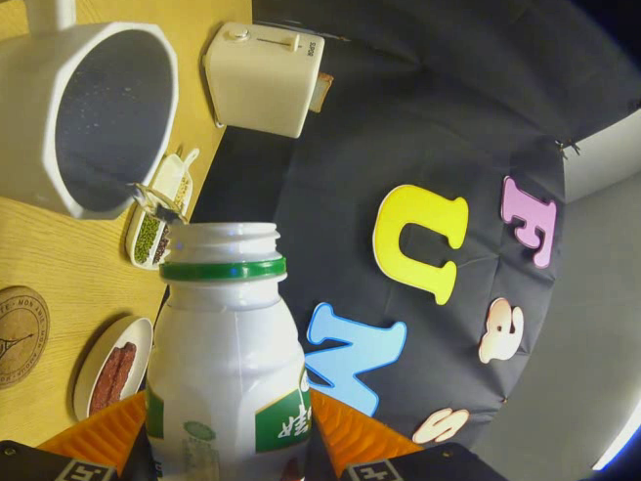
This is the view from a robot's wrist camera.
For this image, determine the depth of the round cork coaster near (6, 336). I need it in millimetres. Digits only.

125

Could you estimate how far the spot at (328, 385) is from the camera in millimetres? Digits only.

689

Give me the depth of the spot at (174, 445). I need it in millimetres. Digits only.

74

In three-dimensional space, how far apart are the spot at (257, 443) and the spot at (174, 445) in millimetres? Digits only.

27

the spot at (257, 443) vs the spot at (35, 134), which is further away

spot at (257, 443)

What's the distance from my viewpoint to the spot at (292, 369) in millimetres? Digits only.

91

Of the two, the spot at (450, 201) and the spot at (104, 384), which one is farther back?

spot at (450, 201)

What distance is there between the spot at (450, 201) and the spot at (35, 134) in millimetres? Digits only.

844

